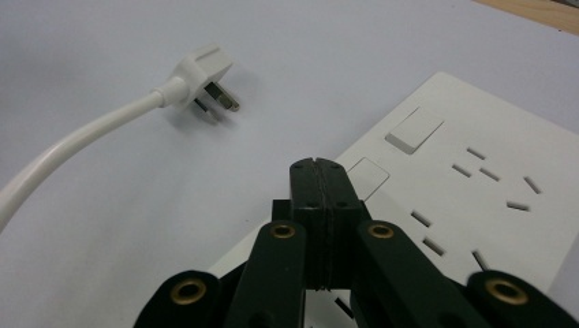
- distance camera the rocker switch at <365, 179>
Answer in cm.
- 12.1 cm
- Depth check: which is nearer the camera, point <242, 75> or point <335, 15>?
- point <242, 75>
- How much farther away does point <94, 256> sit than point <381, 237>? Answer in cm.
- 6.6 cm
- Is distance camera to point <306, 166> smaller than 18 cm?
- yes
- How far are the rocker switch at <365, 179> and point <381, 237> from each other? Answer in cm.
- 5.6 cm
- Find the depth of point <243, 141>. Answer in cm.
- 17.1 cm
- camera to point <516, 79> distance pls
Answer in cm.
- 19.1 cm
- From point <242, 75>, how far is point <516, 79>? Answer in cm.
- 18.1 cm
